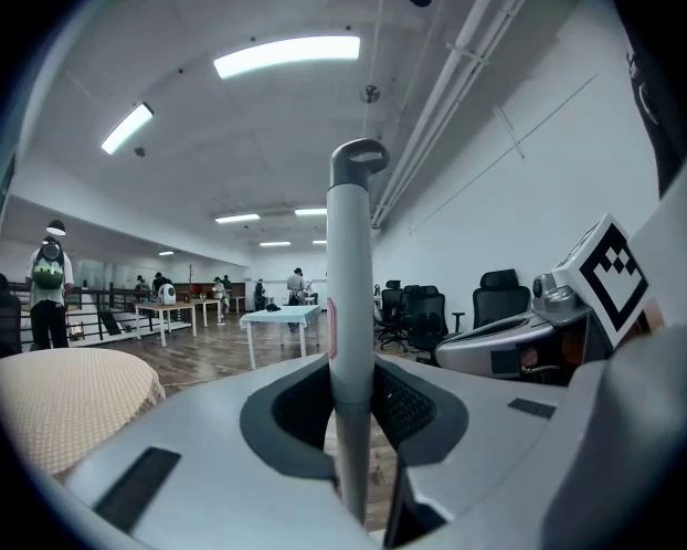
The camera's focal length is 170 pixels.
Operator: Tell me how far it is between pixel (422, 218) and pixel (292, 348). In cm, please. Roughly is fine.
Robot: About 335 cm
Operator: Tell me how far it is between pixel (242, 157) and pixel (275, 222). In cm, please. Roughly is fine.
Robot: About 294 cm
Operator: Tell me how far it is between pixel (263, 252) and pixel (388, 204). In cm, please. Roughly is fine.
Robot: About 492 cm
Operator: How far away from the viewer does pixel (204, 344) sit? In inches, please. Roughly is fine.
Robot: About 105 in
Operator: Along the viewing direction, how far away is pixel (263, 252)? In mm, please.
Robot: About 6060 mm
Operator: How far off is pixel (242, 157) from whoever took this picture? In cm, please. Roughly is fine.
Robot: About 262 cm
